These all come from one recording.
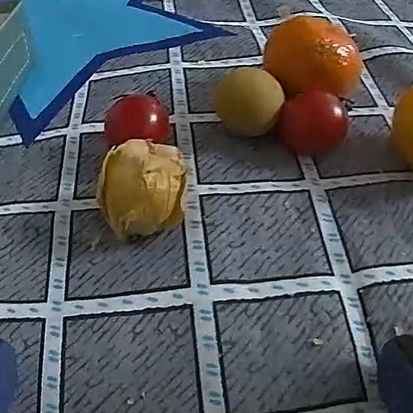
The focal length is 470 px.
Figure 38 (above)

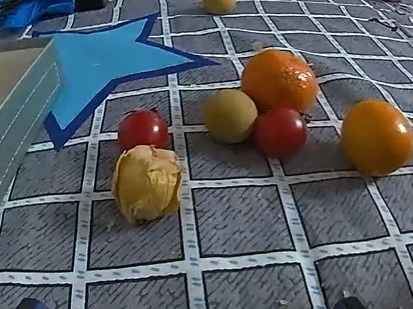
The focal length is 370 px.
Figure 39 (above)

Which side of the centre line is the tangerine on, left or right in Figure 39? Right.
